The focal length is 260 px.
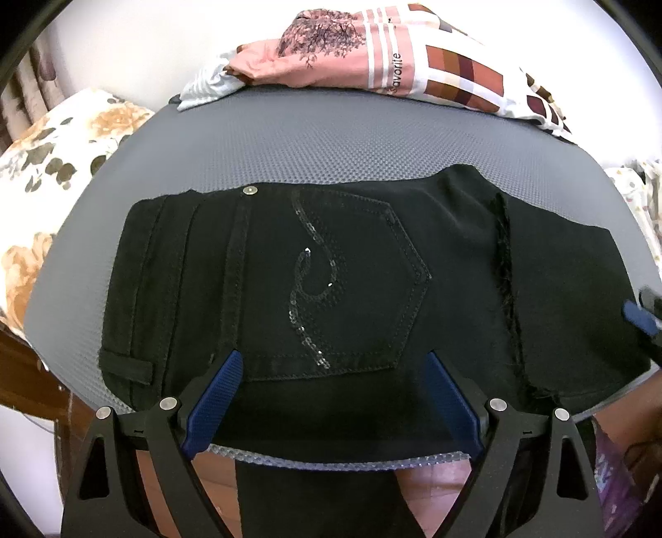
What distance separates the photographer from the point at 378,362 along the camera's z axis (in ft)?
0.451

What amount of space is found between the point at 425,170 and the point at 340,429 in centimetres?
25.4

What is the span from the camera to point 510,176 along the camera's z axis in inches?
9.98

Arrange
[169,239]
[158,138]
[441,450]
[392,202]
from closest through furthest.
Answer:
[441,450] → [169,239] → [392,202] → [158,138]

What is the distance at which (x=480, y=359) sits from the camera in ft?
0.455

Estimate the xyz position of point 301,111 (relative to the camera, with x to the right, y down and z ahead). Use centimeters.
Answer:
(-4.7, -25.5, 32.4)

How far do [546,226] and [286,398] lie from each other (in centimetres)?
26.5

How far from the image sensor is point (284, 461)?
11.6cm

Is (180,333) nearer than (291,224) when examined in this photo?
Yes

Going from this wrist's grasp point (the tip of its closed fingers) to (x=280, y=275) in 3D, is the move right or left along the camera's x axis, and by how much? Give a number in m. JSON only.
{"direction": "left", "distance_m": 0.030}

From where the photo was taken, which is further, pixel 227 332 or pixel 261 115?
pixel 261 115

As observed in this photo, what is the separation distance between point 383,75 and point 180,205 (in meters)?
0.380

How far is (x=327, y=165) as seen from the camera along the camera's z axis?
24.8 cm

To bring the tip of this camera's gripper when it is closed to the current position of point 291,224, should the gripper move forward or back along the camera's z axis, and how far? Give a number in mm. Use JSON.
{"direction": "forward", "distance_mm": 24}

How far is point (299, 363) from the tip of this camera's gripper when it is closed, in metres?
0.022

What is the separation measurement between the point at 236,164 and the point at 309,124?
4.69 inches

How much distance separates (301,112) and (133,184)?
0.268 m

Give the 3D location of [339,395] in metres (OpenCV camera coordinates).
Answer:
(0.004, 0.063, 0.129)

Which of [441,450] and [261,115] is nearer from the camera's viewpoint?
[441,450]

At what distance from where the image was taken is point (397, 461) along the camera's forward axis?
11.6cm

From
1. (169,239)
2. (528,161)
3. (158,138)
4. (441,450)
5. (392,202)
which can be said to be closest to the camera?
(441,450)

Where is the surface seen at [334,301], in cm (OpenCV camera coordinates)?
(0.1, 1.3, 14.8)

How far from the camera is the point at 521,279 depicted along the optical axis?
16.1 cm

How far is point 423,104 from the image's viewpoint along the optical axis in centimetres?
35.0

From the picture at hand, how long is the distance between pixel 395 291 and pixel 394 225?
0.150ft

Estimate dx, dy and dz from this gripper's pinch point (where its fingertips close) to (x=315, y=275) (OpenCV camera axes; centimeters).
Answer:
(-1.0, -3.7, 2.0)

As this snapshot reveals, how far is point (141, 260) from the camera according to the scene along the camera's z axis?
13.0cm
